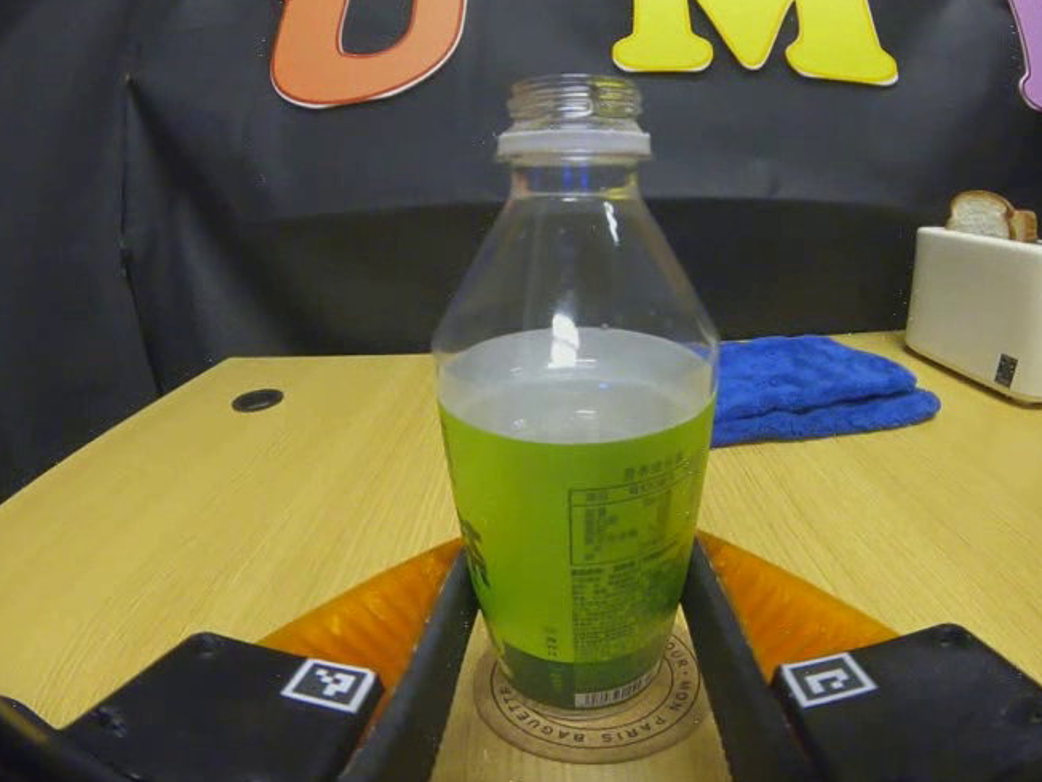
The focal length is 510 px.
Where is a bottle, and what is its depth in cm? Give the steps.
Position in the image: (577, 333)
Edges: (439, 406), (714, 377)
Apparent span = sqrt((714 - 439)^2 + (406 - 377)^2) = 277 px
True span ≈ 5.5 cm
Distance = focal length * true span / apparent span = 510 * 5.5 / 277 = 10.1 cm
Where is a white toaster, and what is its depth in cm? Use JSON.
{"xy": [1002, 301], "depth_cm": 31.9}
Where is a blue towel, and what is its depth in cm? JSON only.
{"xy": [804, 389], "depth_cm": 33.1}
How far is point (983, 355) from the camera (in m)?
0.345
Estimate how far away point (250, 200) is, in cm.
50.6
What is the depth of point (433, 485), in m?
0.286
